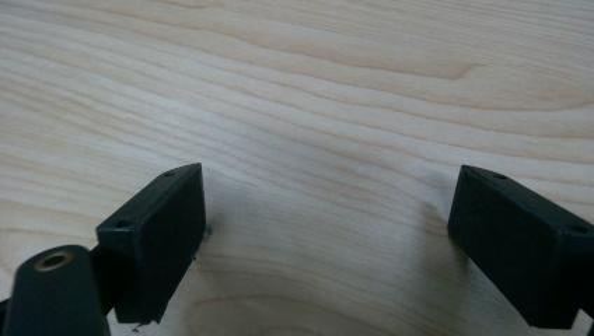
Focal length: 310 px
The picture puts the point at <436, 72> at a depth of 138 mm.
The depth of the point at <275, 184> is 113 mm.
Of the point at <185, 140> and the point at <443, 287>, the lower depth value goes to the point at <443, 287>.
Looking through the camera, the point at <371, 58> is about 142 mm away.
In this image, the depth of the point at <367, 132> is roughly 123 mm.
